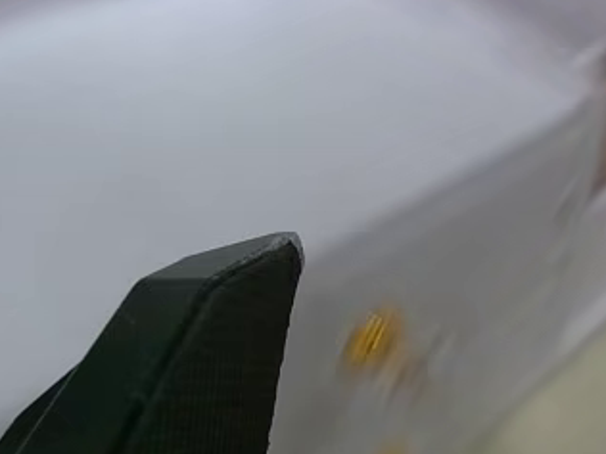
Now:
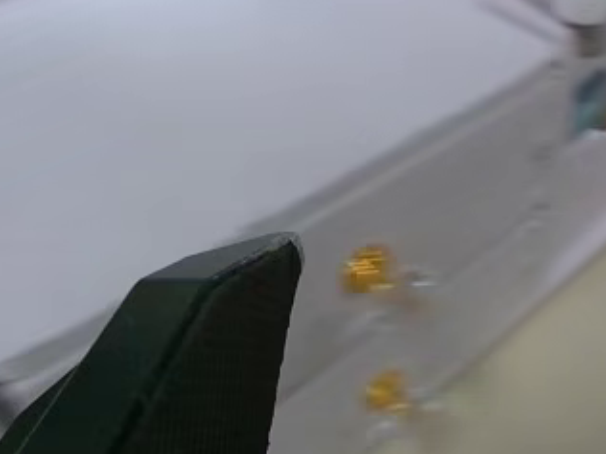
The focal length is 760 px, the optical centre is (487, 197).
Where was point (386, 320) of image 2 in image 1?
[391, 395]
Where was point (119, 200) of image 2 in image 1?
[95, 260]
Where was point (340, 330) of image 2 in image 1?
[341, 408]
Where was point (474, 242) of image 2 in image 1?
[489, 307]
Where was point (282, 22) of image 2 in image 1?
[286, 63]
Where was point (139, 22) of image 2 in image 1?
[128, 60]
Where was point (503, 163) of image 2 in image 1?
[523, 222]
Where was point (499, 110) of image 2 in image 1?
[522, 164]
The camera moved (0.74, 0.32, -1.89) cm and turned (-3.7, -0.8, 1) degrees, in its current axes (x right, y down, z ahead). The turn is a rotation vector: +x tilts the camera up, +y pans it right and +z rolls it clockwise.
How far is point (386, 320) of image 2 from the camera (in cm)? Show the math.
Same point in image 1: (391, 395)
Lens distortion: small
With the camera's turn undone = (391, 395) rotated by (3.7, 0.8, -1) degrees = (406, 345)
Parallax in y = 345 - 320 = 25 px
Pixels from centre = 345 - 197 = 148 px
Depth = (focal length * move down - pixels from centre * move ahead) / parallax = (760 * 0.32 - 148 * (-1.89)) / 25 = (243.2 - (-279.72)) / 25 = 522.92 / 25 = 20.9 cm
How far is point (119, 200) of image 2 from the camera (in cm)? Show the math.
Same point in image 1: (95, 260)
Lens distortion: small
With the camera's turn undone = (95, 260) rotated by (3.7, 0.8, -1) degrees = (110, 217)
Parallax in y = 217 - 200 = 17 px
Pixels from centre = 217 - 197 = 20 px
Depth = (focal length * move down - pixels from centre * move ahead) / parallax = (760 * 0.32 - 20 * (-1.89)) / 17 = (243.2 - (-37.8)) / 17 = 281 / 17 = 16.5 cm
